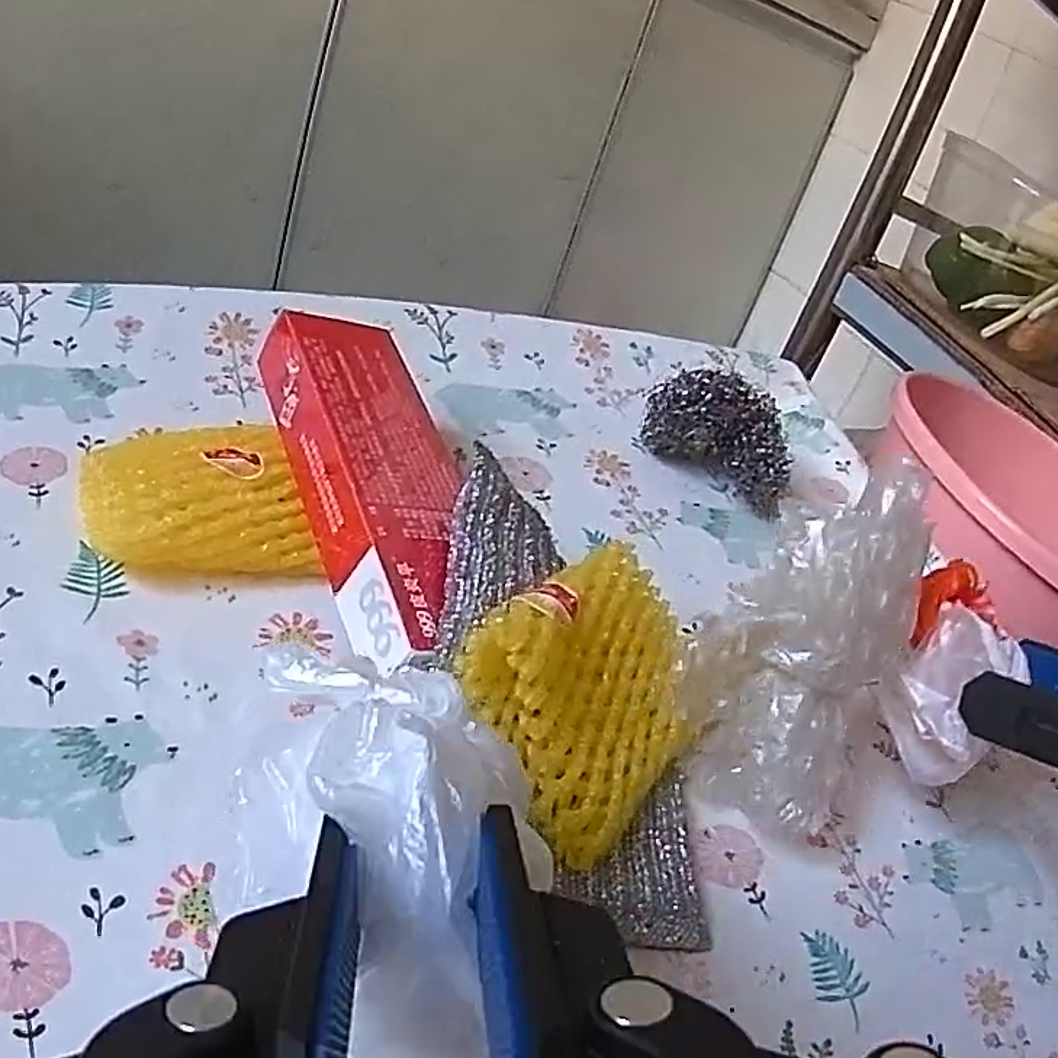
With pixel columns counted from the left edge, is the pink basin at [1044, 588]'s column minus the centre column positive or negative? Positive.
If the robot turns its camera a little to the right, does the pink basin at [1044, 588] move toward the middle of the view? Yes.
